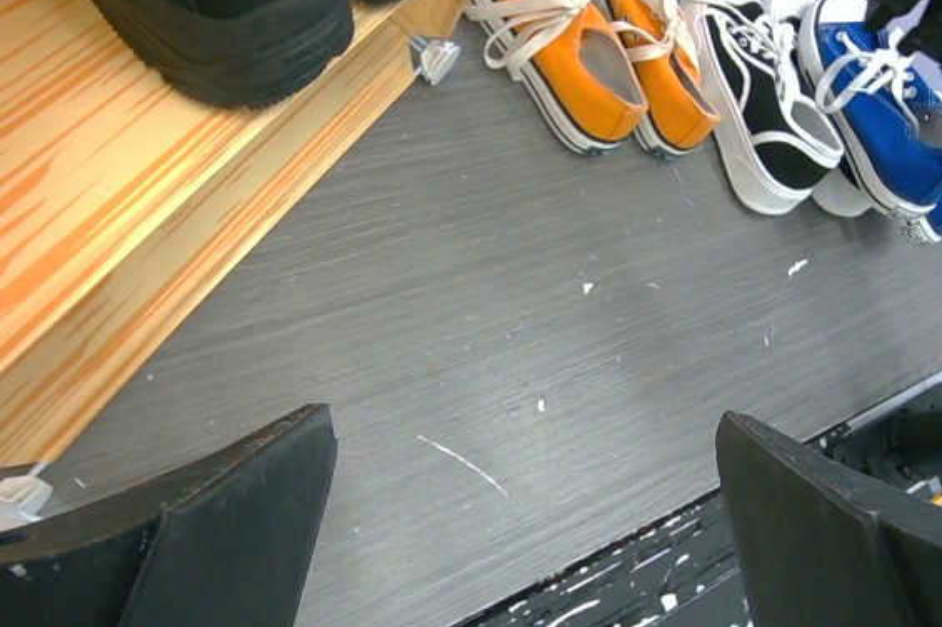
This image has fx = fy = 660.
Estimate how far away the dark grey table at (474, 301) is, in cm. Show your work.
Real size ≈ 35.8 cm
Edges: (380, 122), (603, 544)
Size in the image = √((603 - 380)² + (544 - 122)²) = 477 px
Depth = focal length × real size / size in the image = 660 × 35.8 / 477 = 49.5 cm
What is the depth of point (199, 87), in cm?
28.1
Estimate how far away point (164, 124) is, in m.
0.28
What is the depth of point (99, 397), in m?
0.37
